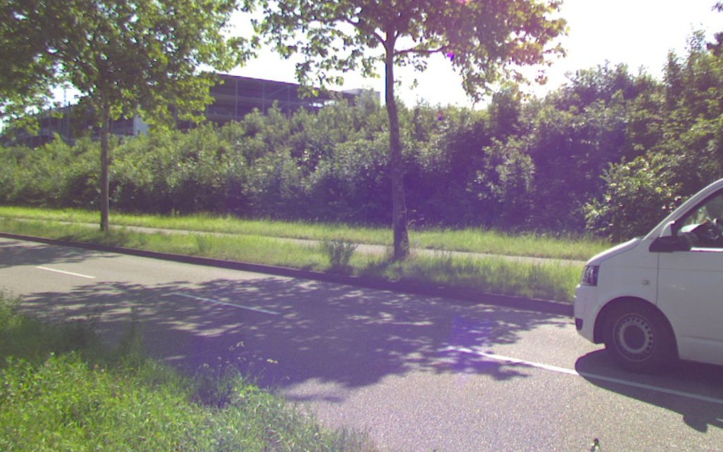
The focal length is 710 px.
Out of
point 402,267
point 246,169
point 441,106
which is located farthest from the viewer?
point 246,169

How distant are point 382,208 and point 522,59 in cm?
1674

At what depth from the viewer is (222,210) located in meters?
39.8

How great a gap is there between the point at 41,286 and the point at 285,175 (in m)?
22.7

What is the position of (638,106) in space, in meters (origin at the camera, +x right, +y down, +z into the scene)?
(11.14, -4.66, 27.41)

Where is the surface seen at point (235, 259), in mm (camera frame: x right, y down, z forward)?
(-2834, 726, 16465)

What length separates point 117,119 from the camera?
2735 cm

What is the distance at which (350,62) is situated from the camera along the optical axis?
18.0 meters

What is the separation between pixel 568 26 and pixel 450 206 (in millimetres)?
15280

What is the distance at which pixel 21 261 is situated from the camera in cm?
1822

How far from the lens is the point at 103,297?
37.8 ft

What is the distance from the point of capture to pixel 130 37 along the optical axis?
24020 millimetres

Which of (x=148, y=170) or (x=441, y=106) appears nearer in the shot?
(x=441, y=106)

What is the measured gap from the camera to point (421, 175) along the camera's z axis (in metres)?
29.0

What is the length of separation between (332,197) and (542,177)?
10441mm

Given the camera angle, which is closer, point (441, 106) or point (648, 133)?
point (648, 133)

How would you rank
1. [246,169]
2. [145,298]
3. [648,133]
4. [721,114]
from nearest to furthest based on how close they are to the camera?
[145,298]
[721,114]
[648,133]
[246,169]

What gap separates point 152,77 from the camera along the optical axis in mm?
22128

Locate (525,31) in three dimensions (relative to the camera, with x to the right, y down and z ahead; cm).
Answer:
(349, -401, 1461)

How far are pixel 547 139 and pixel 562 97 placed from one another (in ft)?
13.7

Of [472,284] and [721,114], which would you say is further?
[721,114]

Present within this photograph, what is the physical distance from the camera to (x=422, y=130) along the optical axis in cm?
3214

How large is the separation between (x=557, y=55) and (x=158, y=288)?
1010 cm
